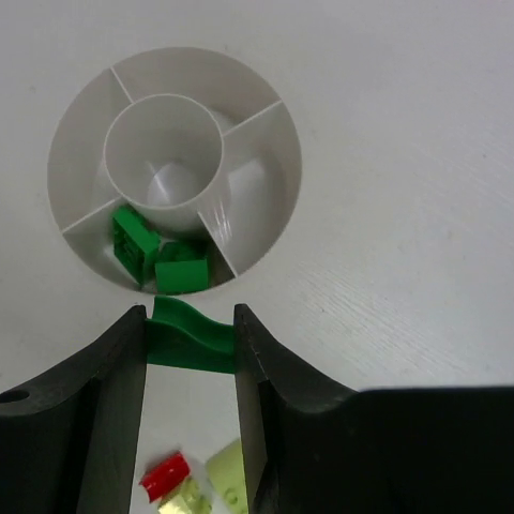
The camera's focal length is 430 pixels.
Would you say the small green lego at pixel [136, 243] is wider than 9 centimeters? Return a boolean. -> False
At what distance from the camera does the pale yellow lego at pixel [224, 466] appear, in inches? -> I'd say 11.7 inches.
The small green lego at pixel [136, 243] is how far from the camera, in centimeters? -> Maybe 24.5 centimeters.
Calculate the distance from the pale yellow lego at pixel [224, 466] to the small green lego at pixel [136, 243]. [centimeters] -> Somewhere around 17.1 centimeters.
